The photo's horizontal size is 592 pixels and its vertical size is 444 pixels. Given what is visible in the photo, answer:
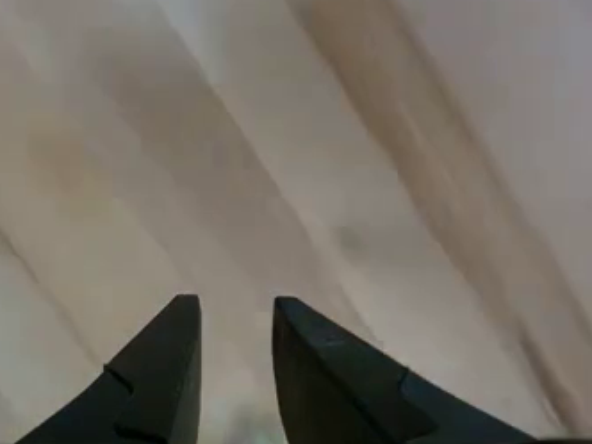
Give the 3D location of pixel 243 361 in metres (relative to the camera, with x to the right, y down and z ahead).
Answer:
(-0.019, 0.048, 0.201)

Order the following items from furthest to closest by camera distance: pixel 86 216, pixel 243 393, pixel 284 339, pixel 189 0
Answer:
1. pixel 243 393
2. pixel 86 216
3. pixel 189 0
4. pixel 284 339

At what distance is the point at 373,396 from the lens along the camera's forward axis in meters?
0.07

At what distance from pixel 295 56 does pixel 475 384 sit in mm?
122

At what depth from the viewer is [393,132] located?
17.7cm

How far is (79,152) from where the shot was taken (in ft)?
0.58

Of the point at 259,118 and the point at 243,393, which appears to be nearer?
the point at 259,118

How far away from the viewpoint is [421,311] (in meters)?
0.20

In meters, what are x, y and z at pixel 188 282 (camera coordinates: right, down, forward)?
(-0.036, 0.020, 0.192)

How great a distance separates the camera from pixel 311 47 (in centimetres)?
16.9

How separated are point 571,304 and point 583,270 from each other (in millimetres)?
11

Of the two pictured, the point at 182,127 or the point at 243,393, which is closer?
the point at 182,127

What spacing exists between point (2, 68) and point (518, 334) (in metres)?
0.18

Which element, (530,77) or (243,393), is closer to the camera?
(530,77)

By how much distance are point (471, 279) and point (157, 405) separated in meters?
0.14

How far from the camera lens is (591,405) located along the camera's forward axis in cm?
20.6

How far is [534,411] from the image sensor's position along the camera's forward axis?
0.21 metres

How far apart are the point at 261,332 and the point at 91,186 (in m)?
0.07

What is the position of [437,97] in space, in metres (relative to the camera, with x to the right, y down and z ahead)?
(0.039, -0.035, 0.174)

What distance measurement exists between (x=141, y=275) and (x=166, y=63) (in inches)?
2.77

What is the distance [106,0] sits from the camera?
16.3 centimetres

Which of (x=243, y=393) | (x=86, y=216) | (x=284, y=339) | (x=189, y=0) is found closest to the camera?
(x=284, y=339)

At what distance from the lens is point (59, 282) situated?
0.628 feet
